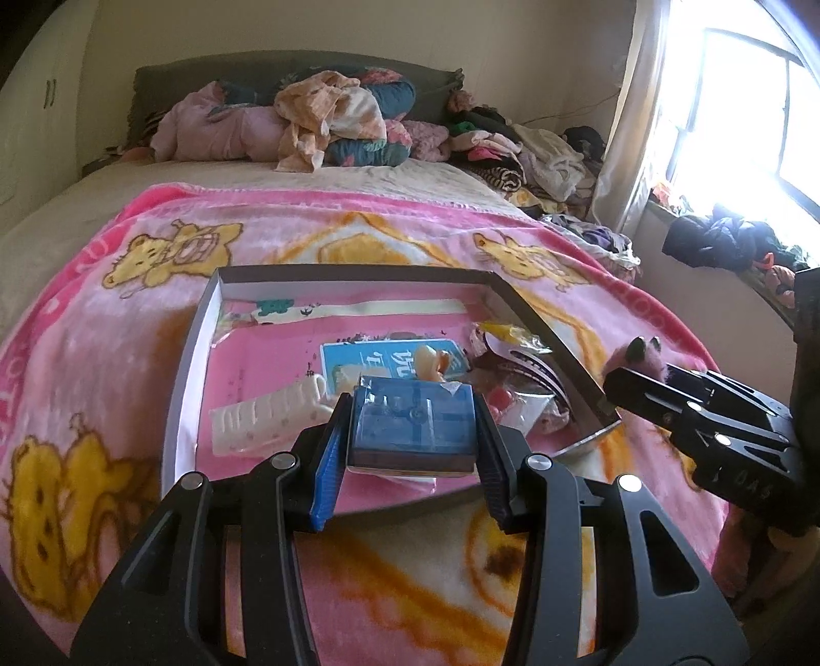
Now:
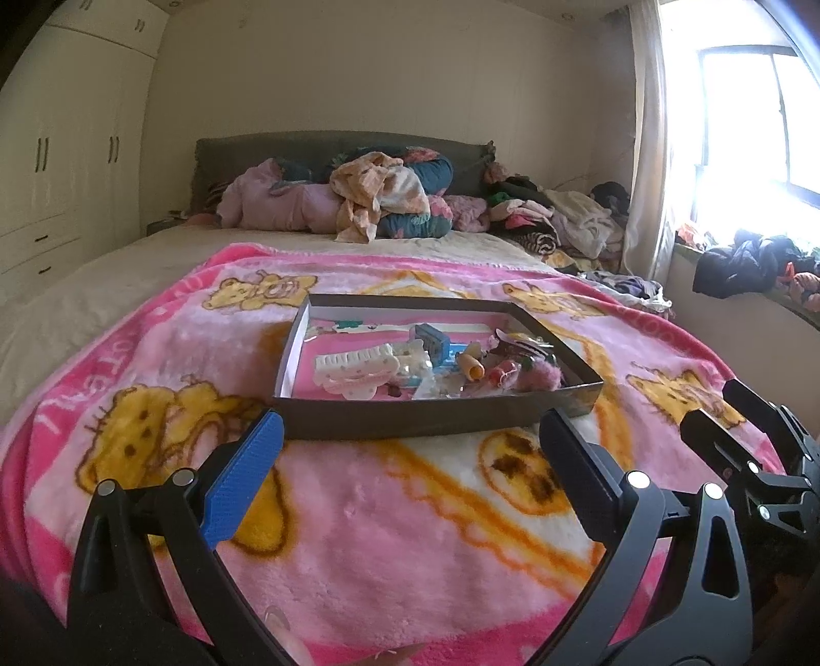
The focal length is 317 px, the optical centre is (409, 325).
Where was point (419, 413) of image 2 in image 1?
[382, 517]
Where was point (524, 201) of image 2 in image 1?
[491, 133]
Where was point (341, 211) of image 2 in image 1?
[285, 136]
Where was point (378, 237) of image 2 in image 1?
[325, 164]
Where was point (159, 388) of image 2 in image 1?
[47, 446]
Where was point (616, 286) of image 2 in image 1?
[584, 234]
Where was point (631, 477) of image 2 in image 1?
on the gripper
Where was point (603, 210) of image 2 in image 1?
[575, 153]
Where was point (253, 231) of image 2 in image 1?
[188, 162]
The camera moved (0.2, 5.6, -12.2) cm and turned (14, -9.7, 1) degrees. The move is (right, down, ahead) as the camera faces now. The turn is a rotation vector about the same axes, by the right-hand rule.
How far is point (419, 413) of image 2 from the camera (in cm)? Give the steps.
Same point in image 1: (382, 517)
Lens distortion: too large to triangulate
Estimated depth ≈ 22.7 cm
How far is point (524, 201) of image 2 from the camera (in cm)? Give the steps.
Same point in image 1: (491, 133)
Lens distortion: too large to triangulate
Estimated depth ≈ 162.4 cm
